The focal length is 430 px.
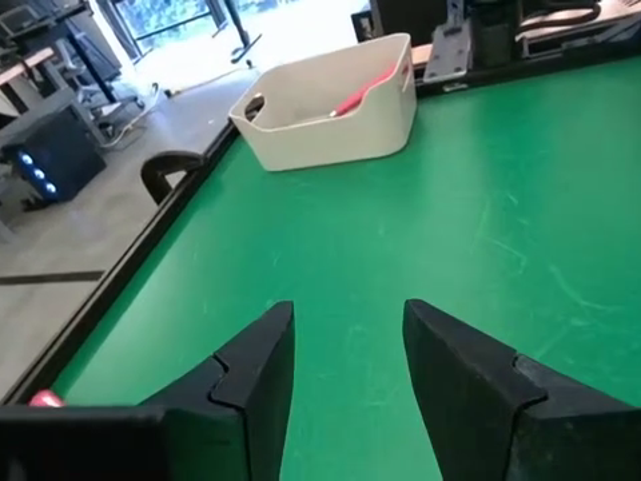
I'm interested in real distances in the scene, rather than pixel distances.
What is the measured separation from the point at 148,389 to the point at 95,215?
271.7 centimetres

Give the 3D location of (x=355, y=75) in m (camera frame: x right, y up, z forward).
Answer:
(0.043, 0.204, 0.536)

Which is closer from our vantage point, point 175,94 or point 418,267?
point 418,267

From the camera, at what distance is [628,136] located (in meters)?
0.360

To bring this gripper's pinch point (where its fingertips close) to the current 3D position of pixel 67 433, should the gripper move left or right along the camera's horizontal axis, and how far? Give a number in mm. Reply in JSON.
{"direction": "left", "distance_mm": 28}

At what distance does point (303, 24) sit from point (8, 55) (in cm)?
238.2

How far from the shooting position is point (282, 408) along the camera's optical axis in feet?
0.285

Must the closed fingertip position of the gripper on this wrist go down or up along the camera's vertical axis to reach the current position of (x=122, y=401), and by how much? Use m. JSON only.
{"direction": "down", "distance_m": 0.104}

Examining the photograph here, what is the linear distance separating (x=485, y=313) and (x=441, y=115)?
0.924ft

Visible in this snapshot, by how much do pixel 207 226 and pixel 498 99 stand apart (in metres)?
0.348

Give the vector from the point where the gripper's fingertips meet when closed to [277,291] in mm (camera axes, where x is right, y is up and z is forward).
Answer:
(-44, -23, 253)

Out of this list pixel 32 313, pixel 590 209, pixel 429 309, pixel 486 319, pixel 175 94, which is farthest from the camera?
pixel 175 94

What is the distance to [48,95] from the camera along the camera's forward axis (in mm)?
3347

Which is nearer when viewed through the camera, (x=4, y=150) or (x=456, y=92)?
(x=456, y=92)

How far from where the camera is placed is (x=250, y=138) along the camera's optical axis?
0.490 m

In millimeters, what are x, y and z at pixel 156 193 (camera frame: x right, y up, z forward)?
(-229, 66, 598)

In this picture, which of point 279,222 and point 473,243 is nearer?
point 473,243

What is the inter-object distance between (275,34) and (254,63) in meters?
0.613

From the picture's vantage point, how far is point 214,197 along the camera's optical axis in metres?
0.526

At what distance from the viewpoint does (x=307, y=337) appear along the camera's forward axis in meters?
0.315

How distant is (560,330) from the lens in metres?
0.255

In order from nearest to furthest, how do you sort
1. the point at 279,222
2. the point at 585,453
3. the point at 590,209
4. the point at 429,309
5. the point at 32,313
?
the point at 585,453, the point at 429,309, the point at 590,209, the point at 279,222, the point at 32,313

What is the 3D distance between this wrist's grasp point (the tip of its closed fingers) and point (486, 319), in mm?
196

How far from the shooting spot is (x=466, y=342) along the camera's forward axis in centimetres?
8.0

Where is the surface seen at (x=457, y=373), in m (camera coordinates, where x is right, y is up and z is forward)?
(0.024, -0.023, 0.076)

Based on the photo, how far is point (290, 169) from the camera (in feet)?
1.669

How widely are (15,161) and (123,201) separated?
870 mm
